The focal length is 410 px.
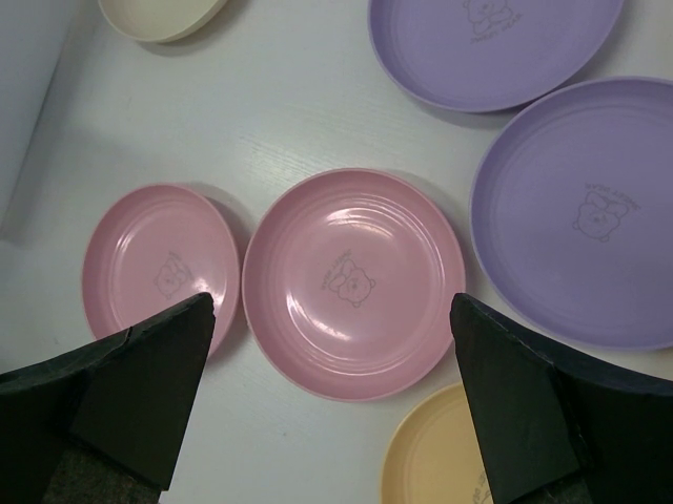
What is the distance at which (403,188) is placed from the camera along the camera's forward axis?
34.9cm

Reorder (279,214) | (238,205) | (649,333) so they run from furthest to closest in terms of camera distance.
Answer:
(238,205) → (279,214) → (649,333)

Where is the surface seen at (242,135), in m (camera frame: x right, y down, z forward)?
(-0.104, -0.116, 0.420)

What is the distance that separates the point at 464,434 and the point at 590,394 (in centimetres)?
30.3

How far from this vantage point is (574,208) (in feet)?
1.054

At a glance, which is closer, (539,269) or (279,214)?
(539,269)

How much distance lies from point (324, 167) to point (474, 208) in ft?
0.472

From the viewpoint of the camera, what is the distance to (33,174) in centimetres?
51.1

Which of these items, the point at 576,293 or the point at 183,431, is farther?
the point at 576,293

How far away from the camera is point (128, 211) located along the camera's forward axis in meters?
0.444

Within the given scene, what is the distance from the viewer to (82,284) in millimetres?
441

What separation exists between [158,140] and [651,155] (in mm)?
463

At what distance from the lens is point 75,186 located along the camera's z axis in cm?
48.8

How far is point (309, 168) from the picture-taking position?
39.4 cm

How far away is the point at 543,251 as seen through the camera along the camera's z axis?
326mm

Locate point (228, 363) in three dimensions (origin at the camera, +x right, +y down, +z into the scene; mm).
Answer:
(-115, 113, 408)

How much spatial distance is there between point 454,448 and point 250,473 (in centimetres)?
19.7
